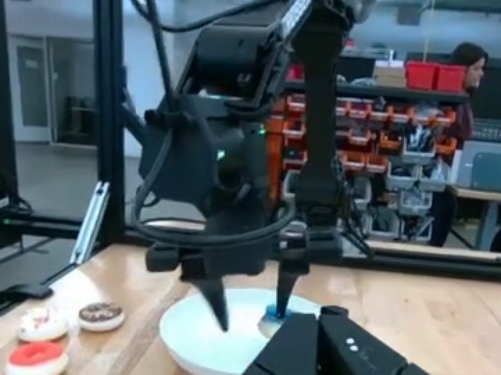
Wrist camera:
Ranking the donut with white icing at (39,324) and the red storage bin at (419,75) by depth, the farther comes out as the red storage bin.
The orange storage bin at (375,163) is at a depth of 220.1 cm.
